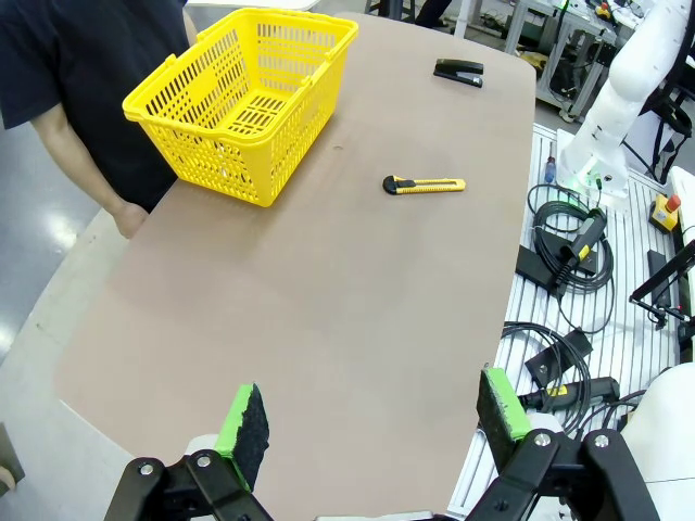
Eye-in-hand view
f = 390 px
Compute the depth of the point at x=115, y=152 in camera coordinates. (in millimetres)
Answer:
Roughly 690 millimetres.
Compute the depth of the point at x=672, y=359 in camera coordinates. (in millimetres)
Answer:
Roughly 650 millimetres.
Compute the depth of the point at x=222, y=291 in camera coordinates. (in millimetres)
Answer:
Roughly 554 millimetres.
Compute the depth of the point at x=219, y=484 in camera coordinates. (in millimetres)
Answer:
Roughly 83 millimetres.
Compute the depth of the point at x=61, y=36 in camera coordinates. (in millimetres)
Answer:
Roughly 452 millimetres.
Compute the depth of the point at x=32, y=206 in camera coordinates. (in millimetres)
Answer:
Roughly 1775 millimetres.
